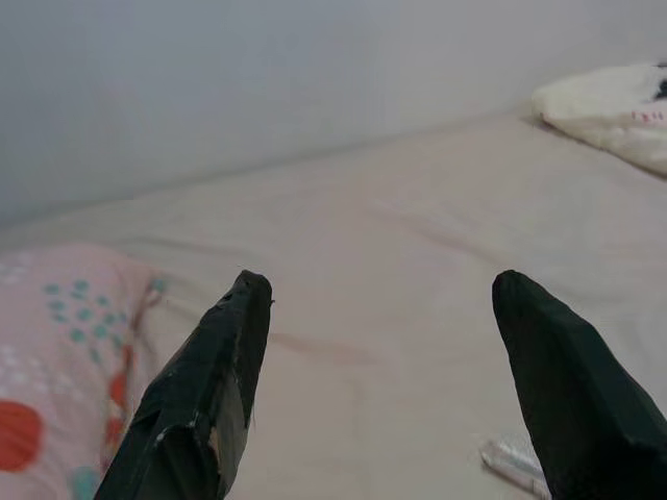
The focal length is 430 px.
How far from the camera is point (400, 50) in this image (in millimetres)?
844

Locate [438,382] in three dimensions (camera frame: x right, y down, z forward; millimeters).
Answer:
(97, 131, 421)

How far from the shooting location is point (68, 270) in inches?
17.92

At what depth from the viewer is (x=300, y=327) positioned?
0.502 metres

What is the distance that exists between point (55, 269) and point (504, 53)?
0.891 metres

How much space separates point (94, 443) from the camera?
0.339 m

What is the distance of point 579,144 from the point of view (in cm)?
79.5

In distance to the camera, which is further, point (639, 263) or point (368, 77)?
point (368, 77)

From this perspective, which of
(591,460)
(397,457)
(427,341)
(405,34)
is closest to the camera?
(591,460)

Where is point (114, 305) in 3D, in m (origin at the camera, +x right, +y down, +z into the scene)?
(-0.242, 0.060, 0.459)

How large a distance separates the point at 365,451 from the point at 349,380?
2.99 inches

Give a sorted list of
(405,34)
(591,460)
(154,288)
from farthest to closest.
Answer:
(405,34), (154,288), (591,460)

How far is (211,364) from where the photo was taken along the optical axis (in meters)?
0.069

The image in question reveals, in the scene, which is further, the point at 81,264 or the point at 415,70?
the point at 415,70

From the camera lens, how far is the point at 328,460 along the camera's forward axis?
0.373 metres

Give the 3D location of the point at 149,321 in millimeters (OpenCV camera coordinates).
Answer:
(-243, 92, 547)

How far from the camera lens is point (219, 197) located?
2.666 feet

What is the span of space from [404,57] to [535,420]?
0.881 m

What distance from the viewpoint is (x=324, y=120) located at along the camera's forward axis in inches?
34.73

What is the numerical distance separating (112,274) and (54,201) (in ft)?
1.586

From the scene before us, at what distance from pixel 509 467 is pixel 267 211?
54.5 centimetres

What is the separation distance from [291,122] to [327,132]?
0.260 ft

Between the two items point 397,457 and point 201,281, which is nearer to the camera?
point 397,457
